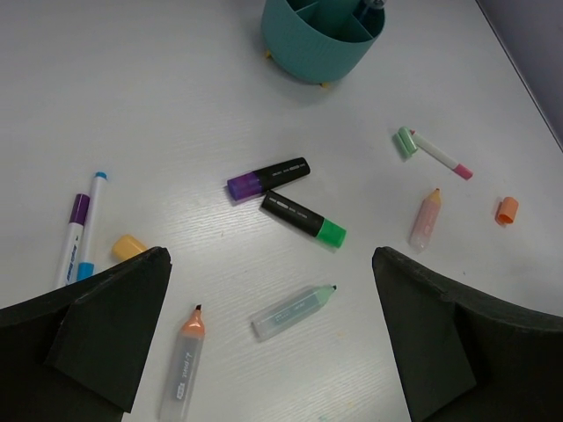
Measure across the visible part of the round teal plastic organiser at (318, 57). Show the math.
Physical size ≈ 13.2 cm
Edges: (263, 35), (368, 49)
Apparent size = √((368 − 263)² + (49 − 35)²) = 106 px
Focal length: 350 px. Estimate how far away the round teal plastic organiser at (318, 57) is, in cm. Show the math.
Distance from the camera = focal length × physical size ÷ apparent size = 350 × 13.2 ÷ 106 = 43.6 cm
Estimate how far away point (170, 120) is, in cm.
39.0
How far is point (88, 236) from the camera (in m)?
0.316
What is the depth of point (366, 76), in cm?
52.5
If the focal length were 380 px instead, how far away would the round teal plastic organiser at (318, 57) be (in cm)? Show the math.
Distance from the camera = focal length × physical size ÷ apparent size = 380 × 13.2 ÷ 106 = 47.3 cm
